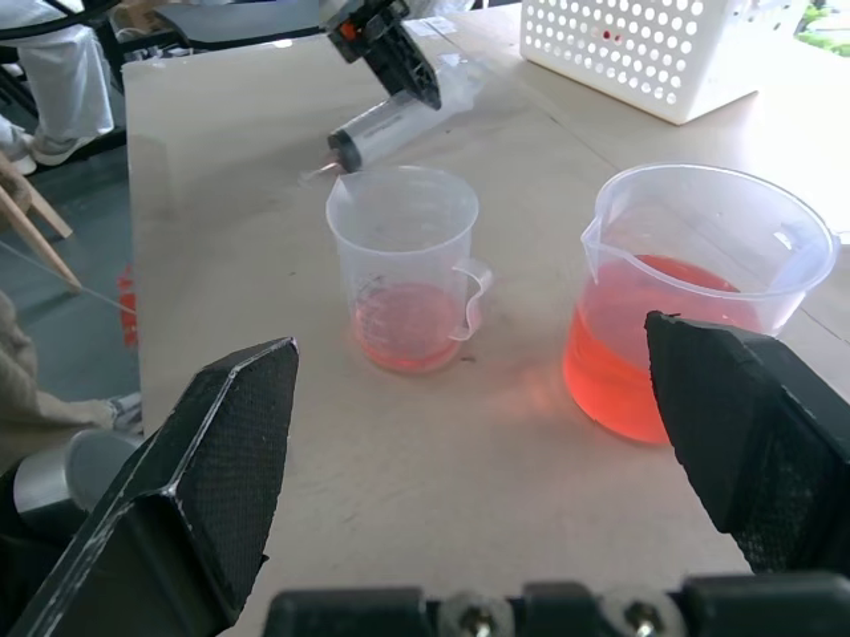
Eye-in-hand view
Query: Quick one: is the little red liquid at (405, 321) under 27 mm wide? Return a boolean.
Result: False
